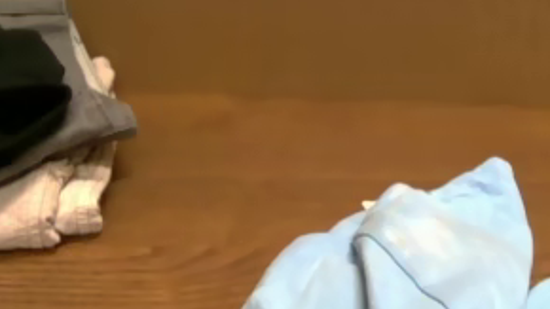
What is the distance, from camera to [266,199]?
44.9 cm

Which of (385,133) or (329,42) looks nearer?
(385,133)

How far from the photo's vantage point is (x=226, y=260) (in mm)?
388

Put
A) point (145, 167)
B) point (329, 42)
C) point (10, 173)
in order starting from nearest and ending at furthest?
1. point (10, 173)
2. point (145, 167)
3. point (329, 42)

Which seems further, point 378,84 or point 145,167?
point 378,84

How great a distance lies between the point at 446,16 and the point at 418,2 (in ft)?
0.100

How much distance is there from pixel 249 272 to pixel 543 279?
0.602 feet

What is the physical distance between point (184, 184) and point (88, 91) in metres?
0.094

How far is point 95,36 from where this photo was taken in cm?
59.6

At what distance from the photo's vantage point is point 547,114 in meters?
0.586

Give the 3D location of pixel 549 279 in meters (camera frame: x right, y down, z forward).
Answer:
(0.162, 0.074, 0.346)

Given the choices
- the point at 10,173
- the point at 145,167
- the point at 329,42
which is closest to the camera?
the point at 10,173

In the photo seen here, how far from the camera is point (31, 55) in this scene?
44.3 cm

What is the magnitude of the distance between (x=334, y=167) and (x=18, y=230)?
0.230m

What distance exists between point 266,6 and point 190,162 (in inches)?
6.68

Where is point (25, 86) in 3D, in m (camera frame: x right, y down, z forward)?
(-0.148, -0.041, 0.390)

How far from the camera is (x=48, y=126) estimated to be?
38.9 cm

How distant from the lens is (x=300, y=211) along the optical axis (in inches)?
17.20

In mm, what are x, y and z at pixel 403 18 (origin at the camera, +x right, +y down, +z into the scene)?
(120, -127, 569)

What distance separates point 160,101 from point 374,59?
0.207m

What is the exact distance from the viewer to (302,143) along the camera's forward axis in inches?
20.78

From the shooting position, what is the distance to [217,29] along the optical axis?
584mm
